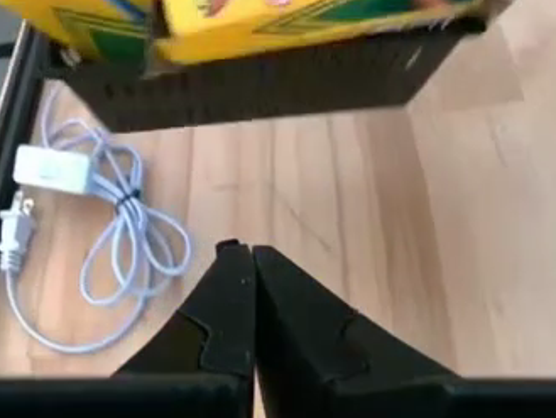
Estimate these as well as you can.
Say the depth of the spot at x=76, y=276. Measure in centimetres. 33.6 cm
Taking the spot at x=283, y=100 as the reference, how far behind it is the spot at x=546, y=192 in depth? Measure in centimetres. 10.2 cm
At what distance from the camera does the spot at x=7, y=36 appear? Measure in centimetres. 174.4 cm
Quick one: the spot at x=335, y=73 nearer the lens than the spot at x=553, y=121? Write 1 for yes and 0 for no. 1
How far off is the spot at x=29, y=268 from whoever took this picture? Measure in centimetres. 34.4 cm
